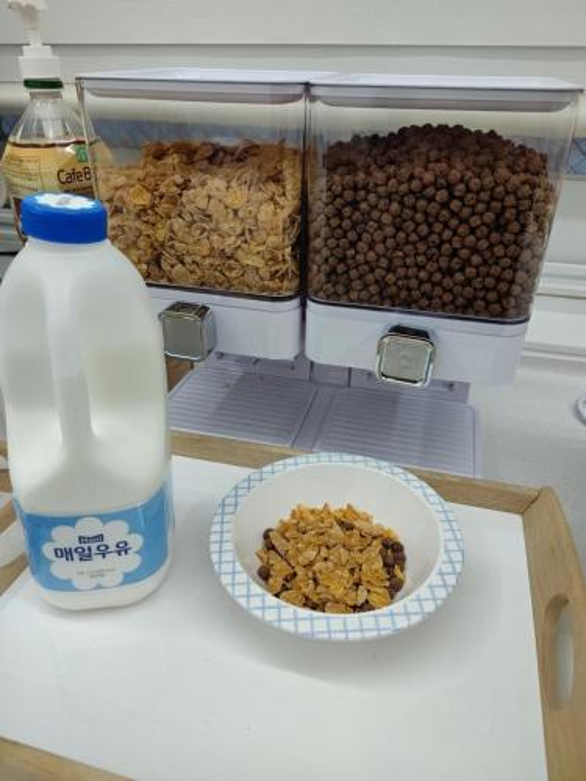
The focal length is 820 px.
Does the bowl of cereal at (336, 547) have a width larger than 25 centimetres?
No.
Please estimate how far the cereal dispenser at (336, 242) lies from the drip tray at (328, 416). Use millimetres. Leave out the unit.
173
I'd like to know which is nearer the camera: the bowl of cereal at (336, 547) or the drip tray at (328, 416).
bowl of cereal
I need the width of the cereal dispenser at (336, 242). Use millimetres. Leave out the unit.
298
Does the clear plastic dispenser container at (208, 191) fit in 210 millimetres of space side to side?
Yes.
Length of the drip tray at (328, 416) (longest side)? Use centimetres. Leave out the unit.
25.0
